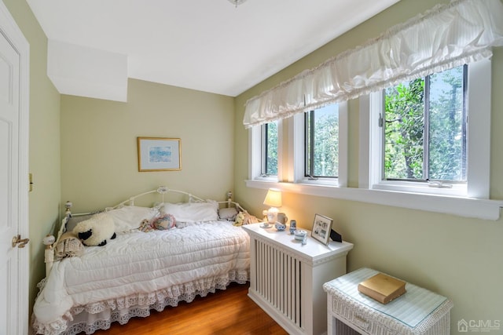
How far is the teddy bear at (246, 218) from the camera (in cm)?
292.2
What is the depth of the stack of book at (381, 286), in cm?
132.3
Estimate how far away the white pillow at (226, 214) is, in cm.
324.8
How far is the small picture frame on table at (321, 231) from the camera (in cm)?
189.3
